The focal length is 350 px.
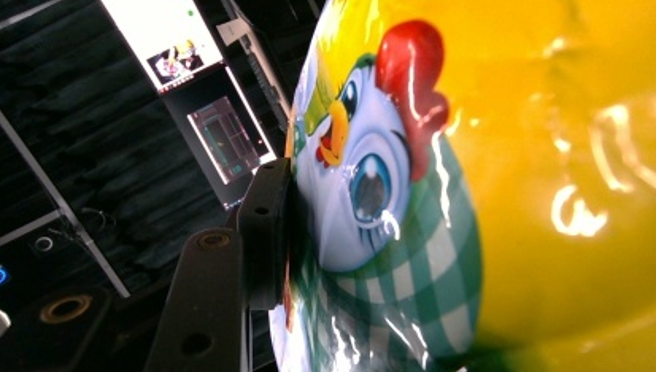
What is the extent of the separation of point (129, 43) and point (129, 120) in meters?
0.596

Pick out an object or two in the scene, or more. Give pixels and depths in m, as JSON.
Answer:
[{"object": "glossy yellow plastic pouch", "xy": [545, 156], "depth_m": 0.049}, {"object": "lit white screen", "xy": [162, 34], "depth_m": 1.559}]

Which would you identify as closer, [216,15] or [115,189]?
[216,15]

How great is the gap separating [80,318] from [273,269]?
0.044 m

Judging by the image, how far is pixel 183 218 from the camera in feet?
7.145

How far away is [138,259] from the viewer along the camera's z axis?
7.062ft

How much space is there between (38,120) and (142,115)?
1.852ft

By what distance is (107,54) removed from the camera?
1941 mm

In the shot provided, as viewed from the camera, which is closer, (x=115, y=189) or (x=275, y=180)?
(x=275, y=180)

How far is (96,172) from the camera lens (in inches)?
79.73

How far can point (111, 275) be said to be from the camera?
2.092 metres

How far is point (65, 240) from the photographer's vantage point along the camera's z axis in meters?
1.979

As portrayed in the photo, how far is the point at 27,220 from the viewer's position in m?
1.968

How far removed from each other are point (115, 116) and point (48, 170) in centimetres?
49.8

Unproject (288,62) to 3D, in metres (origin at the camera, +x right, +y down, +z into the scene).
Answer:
(-0.223, -0.692, 1.930)

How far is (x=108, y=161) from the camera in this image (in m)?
2.030

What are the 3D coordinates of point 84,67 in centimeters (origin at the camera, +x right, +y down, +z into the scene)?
(-139.1, -67.8, 193.9)

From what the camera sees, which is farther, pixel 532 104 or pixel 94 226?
pixel 94 226
